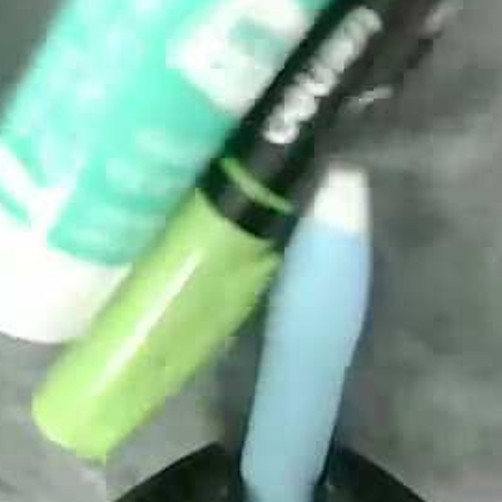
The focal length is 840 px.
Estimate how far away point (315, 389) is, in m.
0.110
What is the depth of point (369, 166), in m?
0.101
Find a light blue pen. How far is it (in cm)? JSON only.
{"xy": [320, 294], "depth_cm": 10.3}
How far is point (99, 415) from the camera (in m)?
0.105
